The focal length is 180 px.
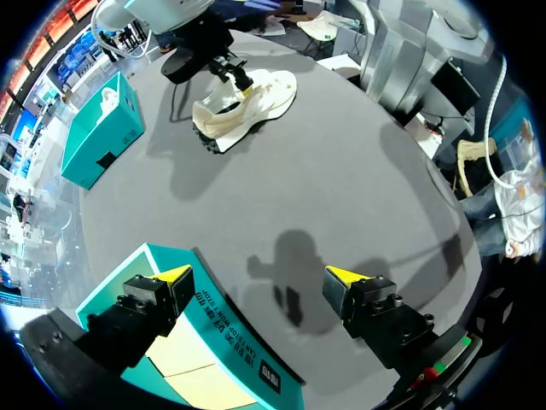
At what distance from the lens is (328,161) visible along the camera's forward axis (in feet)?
1.16

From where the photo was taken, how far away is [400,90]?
0.52 m

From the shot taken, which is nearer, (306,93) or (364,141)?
(364,141)

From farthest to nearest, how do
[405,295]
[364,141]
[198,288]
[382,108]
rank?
[382,108]
[364,141]
[405,295]
[198,288]

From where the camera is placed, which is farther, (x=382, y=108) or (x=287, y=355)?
(x=382, y=108)

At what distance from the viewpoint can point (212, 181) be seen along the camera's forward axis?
0.36 m

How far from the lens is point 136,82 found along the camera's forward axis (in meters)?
0.55

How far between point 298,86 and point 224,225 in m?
0.42

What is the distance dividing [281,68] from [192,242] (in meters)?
0.56

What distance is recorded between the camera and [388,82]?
1.664 feet

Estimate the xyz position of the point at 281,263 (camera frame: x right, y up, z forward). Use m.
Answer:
(0.026, -0.105, 0.305)

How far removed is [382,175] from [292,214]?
0.23 m

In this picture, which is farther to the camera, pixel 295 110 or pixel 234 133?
pixel 295 110

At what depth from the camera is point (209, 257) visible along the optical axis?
315 millimetres

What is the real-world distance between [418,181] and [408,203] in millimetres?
80

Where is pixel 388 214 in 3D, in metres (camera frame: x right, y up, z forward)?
(0.253, -0.023, 0.313)

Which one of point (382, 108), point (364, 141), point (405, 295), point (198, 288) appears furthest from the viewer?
point (382, 108)

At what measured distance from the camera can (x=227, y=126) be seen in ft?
1.08

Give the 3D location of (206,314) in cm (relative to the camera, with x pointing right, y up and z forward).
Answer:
(-8.0, -15.0, 20.1)

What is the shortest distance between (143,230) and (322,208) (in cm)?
38.8

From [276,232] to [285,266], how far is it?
62 mm

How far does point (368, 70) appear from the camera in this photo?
1.917 ft

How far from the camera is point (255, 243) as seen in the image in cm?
31.8
